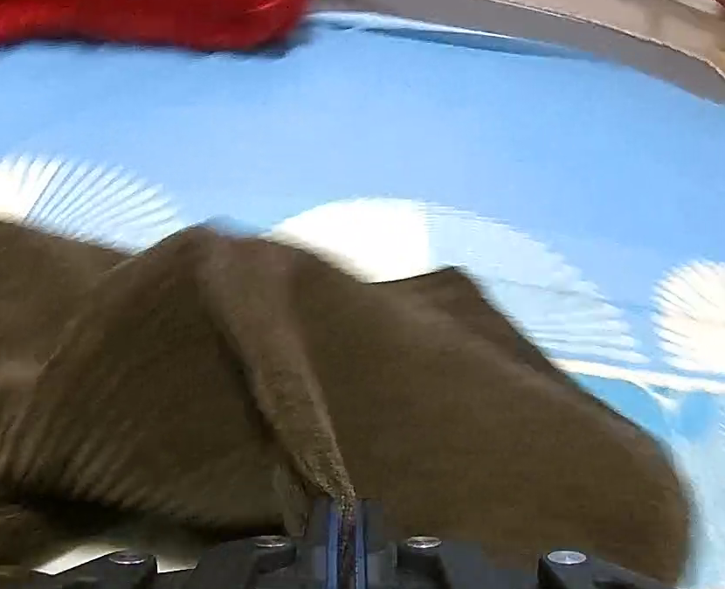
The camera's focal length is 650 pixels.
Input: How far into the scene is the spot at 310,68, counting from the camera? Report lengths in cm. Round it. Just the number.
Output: 73
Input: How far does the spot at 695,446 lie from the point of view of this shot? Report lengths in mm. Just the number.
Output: 365
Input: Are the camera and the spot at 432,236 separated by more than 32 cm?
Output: yes
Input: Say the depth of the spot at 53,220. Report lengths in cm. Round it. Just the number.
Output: 45
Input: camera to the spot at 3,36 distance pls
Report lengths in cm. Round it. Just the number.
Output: 69
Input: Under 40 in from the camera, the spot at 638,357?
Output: yes
